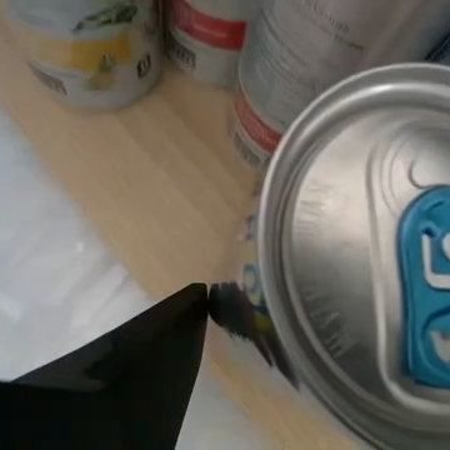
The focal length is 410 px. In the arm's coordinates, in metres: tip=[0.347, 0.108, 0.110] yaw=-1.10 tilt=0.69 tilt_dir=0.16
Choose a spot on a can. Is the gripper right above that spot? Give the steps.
Can: at (434, 251)
Where the gripper would land: (312, 299)
Error right in the image ≈ 0.000 m
Error up in the image ≈ -0.001 m
Image right, in the arm's axes = (cos(yaw), sin(yaw)) = (cos(-1.10), sin(-1.10)) = (0.454, -0.891)
Image up, in the arm's axes = (-sin(yaw), cos(yaw)) = (0.891, 0.454)
Move = error right · image right + error up · image up = 0.000 · (0.454, -0.891) + (-0.001) · (0.891, 0.454) = (-0.001, 0.000) m
Goal = tip + move = (0.347, 0.108) + (-0.001, 0.000) = (0.346, 0.108) m
Length of the move = √((-0.001)² + 0.000²) = 0.001 m
Lined up (within 0.02 m)? 0.001 < 0.02, so yes
